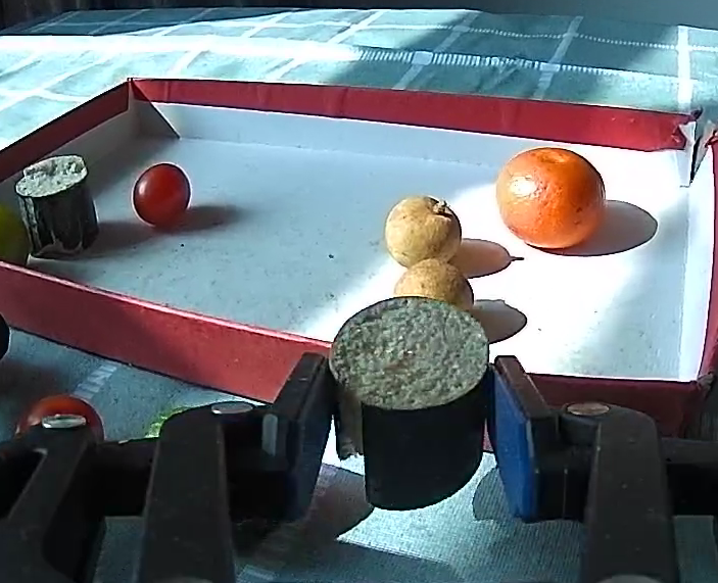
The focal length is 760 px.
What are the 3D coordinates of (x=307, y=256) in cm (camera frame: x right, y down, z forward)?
(-2.1, -1.4, 30.7)

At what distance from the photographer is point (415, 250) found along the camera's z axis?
283mm

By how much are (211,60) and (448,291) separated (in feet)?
1.24

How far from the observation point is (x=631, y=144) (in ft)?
1.09

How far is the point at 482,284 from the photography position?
0.28 metres

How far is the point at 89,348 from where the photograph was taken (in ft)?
0.86

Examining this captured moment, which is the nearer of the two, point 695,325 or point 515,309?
point 695,325

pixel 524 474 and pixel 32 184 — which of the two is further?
pixel 32 184

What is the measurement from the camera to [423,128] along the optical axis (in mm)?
369

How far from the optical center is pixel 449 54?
529 millimetres

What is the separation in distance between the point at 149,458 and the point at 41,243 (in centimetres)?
24.9

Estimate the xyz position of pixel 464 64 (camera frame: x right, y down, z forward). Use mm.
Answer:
(72, -156, 507)

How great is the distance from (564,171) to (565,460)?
207 millimetres

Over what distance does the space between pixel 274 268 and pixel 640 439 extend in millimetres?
228

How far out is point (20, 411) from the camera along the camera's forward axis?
238mm

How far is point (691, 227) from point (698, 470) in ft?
0.77

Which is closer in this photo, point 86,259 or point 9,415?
point 9,415

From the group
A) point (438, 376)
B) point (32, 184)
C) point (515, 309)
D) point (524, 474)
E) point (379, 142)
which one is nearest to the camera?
point (524, 474)

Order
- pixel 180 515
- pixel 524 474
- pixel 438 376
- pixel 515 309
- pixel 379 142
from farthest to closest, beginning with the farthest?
pixel 379 142
pixel 515 309
pixel 438 376
pixel 524 474
pixel 180 515

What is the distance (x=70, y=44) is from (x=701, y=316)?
60.0cm

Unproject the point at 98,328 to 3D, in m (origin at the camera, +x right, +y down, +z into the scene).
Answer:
(-0.088, 0.014, 0.248)

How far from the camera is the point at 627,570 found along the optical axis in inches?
2.47

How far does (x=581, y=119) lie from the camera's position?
0.34m
